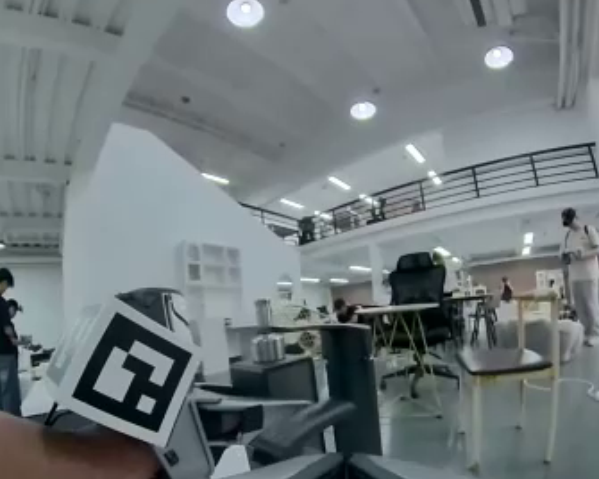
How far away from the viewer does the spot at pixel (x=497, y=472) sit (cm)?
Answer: 56.2 centimeters
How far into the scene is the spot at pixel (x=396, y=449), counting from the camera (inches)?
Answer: 35.9 inches
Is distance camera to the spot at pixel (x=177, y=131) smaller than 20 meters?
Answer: yes
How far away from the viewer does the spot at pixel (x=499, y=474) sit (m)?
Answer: 0.550 meters
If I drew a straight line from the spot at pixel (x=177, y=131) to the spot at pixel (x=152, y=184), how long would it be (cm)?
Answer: 375.5 centimeters
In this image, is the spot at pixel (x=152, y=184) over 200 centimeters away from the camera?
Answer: yes
